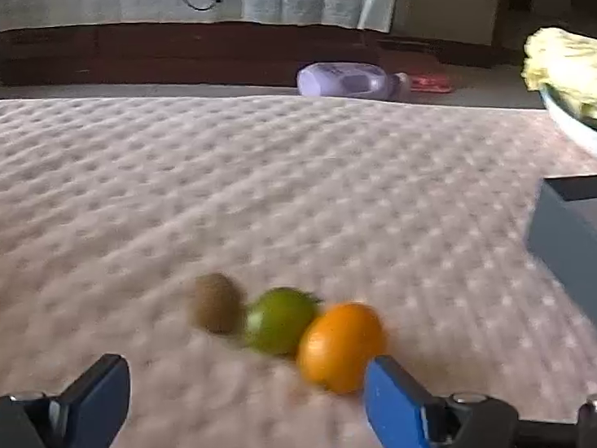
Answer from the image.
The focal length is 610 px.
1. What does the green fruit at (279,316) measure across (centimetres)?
2.4 centimetres, roughly.
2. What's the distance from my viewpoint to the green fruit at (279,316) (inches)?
It's roughly 9.6 inches from the lens.
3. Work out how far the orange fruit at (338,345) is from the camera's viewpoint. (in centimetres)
Somewhere near 22.5 centimetres.
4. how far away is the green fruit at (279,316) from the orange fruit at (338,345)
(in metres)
It comes to 0.029 metres.
